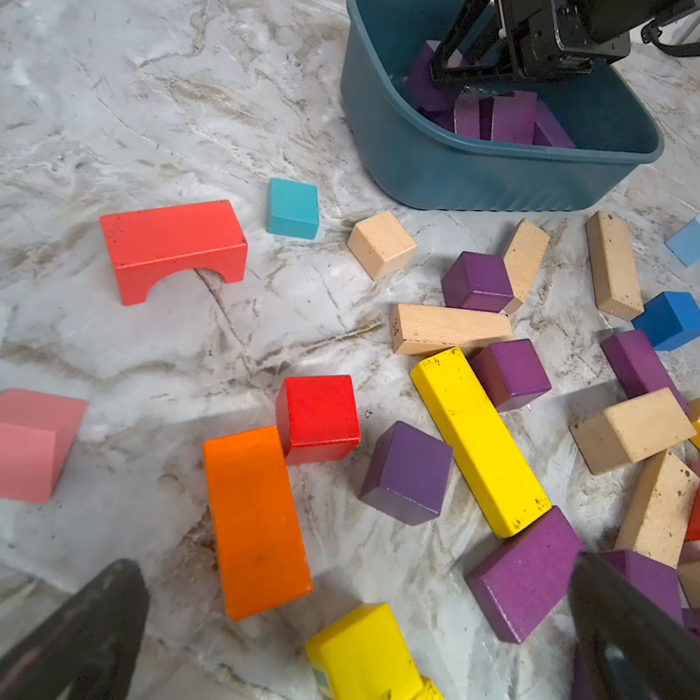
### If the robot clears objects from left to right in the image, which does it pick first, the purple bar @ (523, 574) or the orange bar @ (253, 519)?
the orange bar

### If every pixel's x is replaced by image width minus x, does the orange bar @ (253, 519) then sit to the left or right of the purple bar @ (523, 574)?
right

